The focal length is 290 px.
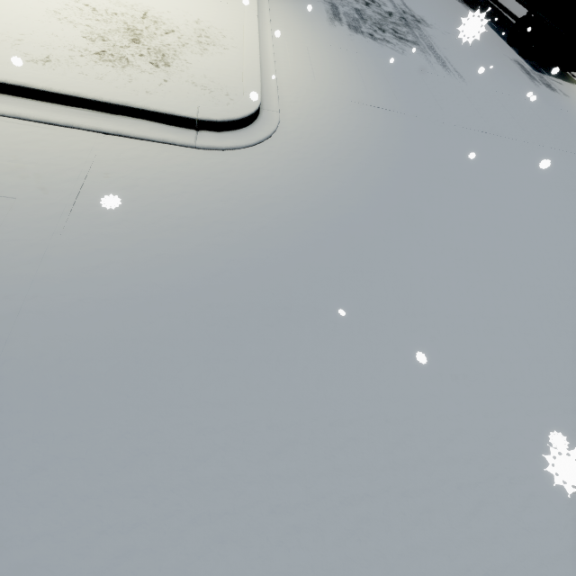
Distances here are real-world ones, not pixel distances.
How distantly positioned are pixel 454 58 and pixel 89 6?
1135 cm

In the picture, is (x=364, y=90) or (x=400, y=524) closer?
(x=400, y=524)

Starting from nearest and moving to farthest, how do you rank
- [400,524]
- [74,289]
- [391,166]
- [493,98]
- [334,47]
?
[400,524], [74,289], [391,166], [334,47], [493,98]

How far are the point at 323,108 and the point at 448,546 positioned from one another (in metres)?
7.27

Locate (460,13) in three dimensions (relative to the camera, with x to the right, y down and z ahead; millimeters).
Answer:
(8776, -13954, 14664)

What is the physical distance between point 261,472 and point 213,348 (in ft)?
4.04

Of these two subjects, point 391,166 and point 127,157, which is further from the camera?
point 391,166

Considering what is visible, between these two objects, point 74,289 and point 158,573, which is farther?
point 74,289

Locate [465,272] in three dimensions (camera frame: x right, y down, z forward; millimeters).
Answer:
(2842, -252, 4605)

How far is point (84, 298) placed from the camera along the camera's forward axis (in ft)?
9.80

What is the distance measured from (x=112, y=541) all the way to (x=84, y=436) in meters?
0.81

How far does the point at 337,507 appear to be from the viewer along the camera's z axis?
8.46 feet

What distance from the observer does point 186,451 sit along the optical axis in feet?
8.28

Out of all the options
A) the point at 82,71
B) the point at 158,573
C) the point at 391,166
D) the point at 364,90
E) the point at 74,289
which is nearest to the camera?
the point at 158,573

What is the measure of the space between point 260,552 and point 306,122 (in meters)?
6.49

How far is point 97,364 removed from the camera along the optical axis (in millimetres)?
2715

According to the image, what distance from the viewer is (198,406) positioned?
272 centimetres

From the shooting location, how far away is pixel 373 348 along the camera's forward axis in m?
3.49

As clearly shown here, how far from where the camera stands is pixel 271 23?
8047mm

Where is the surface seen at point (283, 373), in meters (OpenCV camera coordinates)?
(-0.04, 0.91, 3.08)

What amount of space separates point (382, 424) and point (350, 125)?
19.1ft

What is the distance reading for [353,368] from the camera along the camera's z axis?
130 inches

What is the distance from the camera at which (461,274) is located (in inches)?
179
